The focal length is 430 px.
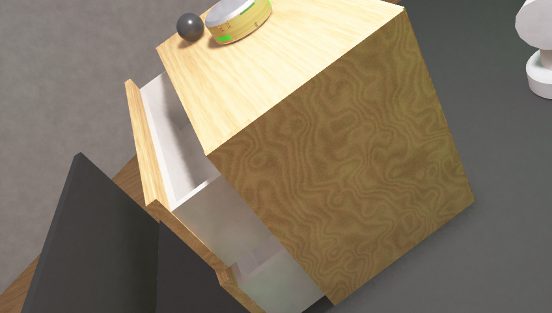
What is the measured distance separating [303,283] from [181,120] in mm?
375

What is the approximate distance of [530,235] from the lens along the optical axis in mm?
476

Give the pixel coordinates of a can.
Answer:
[236, 19]

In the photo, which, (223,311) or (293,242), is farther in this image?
(223,311)

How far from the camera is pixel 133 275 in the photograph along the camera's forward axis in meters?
0.986

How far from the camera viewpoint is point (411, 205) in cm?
50.2

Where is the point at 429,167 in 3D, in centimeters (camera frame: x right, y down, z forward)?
(17.2, 1.2, 48.4)

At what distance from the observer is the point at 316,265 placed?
1.614 ft

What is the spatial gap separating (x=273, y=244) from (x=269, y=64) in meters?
0.302

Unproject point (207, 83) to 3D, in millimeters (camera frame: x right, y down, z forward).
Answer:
(-79, -83, 493)

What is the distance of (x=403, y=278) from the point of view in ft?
1.693

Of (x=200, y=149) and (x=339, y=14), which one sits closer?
(x=339, y=14)

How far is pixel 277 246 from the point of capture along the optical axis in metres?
0.638

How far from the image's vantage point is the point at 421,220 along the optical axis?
1.706ft

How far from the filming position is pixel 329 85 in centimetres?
39.1

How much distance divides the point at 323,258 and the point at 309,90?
206mm

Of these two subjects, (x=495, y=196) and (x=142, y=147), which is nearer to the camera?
(x=142, y=147)

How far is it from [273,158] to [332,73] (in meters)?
0.095

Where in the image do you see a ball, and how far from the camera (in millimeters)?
(190, 27), 596 millimeters
